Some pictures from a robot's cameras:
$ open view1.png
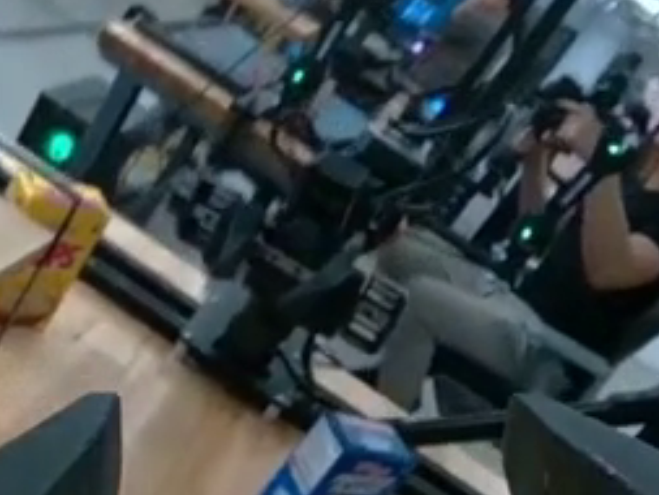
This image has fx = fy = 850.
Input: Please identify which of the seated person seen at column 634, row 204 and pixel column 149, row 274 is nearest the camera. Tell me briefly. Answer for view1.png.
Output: Pixel column 149, row 274, by the look of it.
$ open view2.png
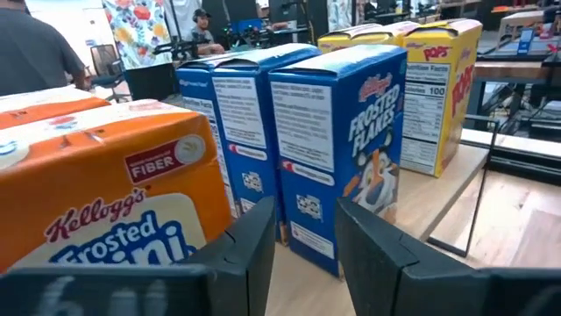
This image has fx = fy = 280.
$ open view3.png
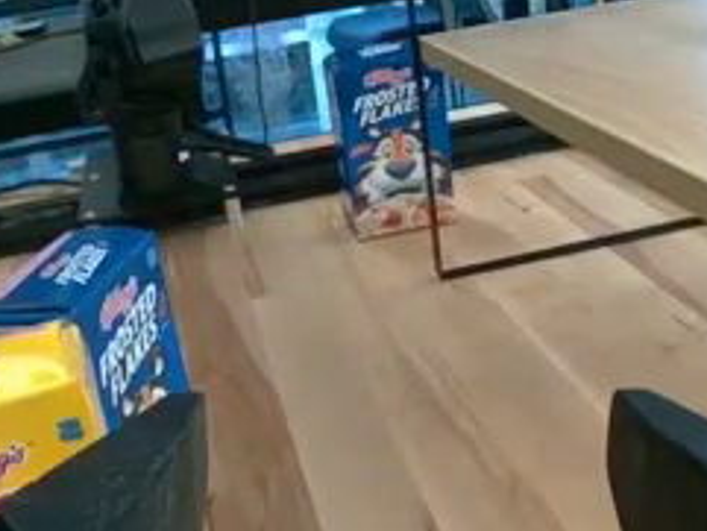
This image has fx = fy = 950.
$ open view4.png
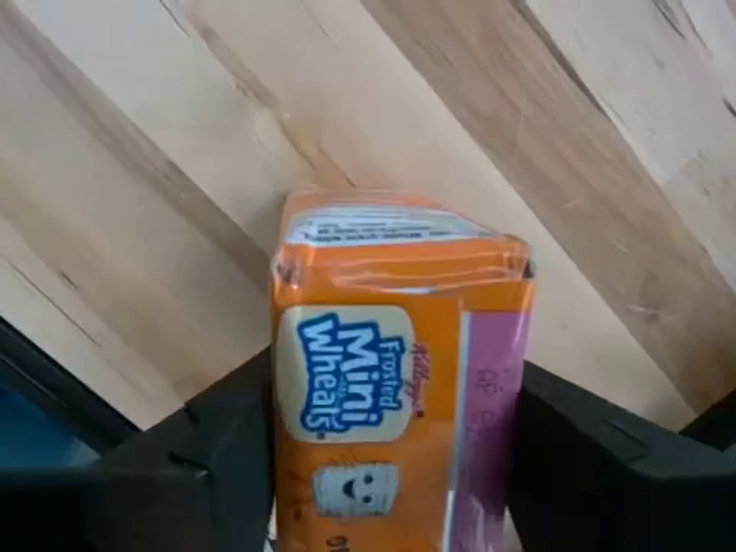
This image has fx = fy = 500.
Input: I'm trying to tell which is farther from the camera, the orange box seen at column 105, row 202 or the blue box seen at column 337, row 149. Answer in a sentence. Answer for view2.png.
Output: The blue box, it's more distant.
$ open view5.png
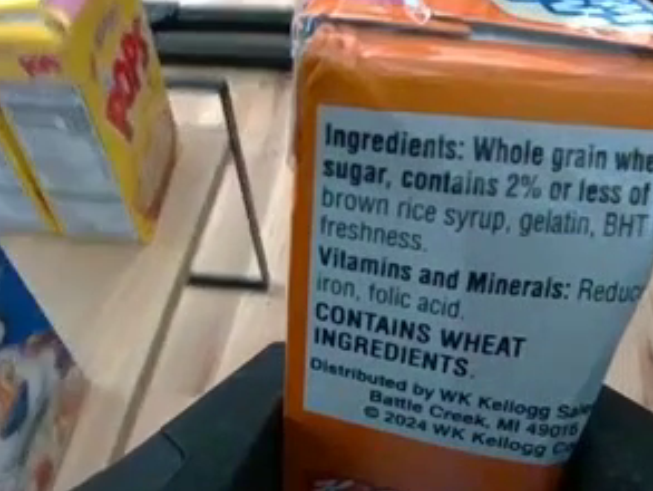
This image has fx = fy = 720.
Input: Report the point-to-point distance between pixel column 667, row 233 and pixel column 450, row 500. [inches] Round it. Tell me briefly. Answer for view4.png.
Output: Somewhere around 7 inches.
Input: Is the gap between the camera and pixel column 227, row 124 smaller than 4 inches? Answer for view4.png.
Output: no
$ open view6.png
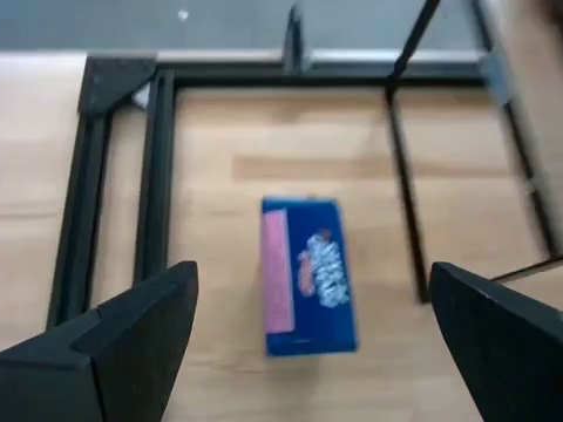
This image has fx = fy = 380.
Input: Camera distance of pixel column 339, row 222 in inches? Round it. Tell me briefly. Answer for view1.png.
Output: Around 26 inches.
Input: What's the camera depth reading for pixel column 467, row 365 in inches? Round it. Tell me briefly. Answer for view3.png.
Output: Looks like 19 inches.
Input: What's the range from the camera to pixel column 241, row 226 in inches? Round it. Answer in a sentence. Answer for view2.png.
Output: I'd estimate 3 inches.
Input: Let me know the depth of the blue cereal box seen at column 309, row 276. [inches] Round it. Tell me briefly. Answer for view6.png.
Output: Looks like 7 inches.
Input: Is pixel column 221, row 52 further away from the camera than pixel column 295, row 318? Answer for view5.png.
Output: yes
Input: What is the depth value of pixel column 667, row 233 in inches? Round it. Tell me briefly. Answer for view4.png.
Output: Depth: 8 inches.
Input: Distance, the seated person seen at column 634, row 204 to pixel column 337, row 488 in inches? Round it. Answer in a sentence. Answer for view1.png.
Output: The distance is about 70 inches.
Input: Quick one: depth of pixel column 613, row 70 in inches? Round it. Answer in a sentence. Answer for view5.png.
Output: That's 2 inches.
